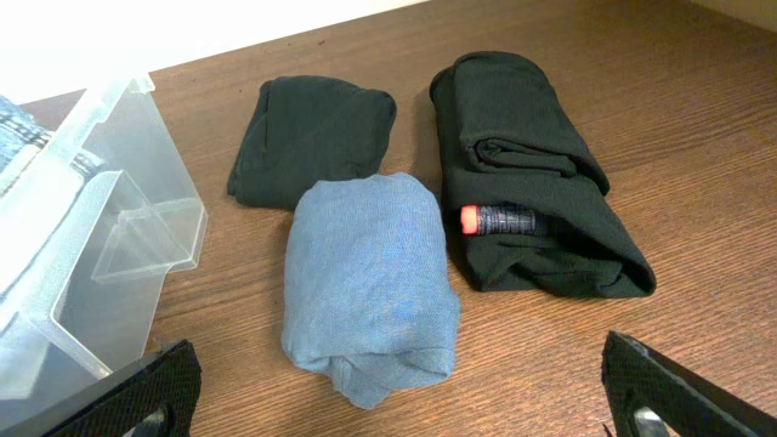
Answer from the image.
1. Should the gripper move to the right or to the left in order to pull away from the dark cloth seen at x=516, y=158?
left
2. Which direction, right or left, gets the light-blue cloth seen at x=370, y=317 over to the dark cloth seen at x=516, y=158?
right
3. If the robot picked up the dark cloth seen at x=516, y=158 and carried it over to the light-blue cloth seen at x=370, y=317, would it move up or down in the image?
down
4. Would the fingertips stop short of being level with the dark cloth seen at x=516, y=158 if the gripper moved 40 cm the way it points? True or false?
false
